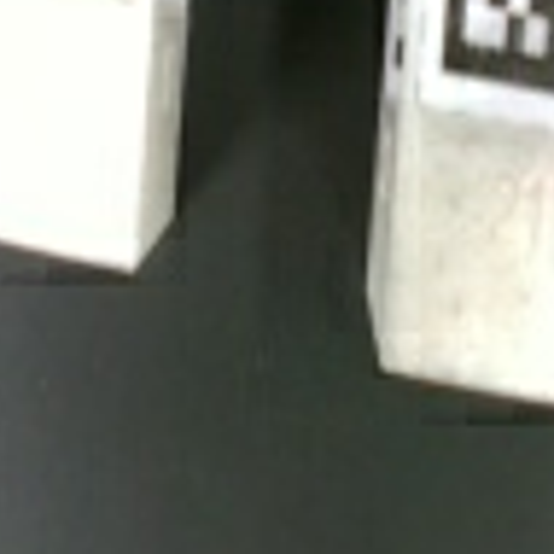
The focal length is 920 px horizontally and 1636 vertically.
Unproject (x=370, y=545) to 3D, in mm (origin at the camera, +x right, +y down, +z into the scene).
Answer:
(15, 24, 148)

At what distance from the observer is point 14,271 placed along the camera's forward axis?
146 mm

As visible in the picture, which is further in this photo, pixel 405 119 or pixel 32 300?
pixel 32 300

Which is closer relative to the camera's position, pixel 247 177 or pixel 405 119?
pixel 405 119

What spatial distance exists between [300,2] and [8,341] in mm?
54

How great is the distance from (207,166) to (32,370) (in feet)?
0.11

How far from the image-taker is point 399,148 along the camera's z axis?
0.370 ft

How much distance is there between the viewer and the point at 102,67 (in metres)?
0.11

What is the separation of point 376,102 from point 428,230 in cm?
3.2

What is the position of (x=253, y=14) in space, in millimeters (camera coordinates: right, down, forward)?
(-4, -23, 141)

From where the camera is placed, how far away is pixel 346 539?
148 mm

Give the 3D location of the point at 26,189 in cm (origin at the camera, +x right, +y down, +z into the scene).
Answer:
(-3.0, -0.6, 11.4)

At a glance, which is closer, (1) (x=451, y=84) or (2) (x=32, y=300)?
(1) (x=451, y=84)

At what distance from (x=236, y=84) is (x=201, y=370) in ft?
0.09

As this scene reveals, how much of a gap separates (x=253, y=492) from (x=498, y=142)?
0.184 ft

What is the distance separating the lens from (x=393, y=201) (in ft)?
0.37

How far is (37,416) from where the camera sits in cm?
14.8

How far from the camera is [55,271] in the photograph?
0.15 m

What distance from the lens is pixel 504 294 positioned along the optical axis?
0.11 meters

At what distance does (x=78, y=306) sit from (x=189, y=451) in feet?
0.07

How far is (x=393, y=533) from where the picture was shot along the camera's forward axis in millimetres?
148
